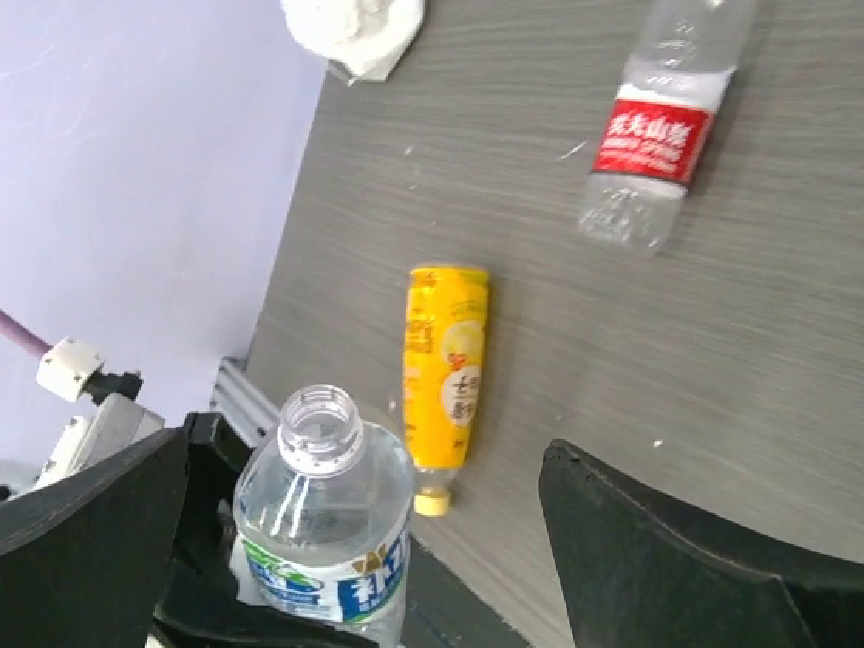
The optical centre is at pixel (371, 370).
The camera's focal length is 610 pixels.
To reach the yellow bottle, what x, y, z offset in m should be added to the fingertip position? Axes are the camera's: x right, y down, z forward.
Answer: 0.067, -0.080, 0.348
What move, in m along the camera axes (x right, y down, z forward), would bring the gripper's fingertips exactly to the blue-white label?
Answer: -0.006, 0.071, 0.093
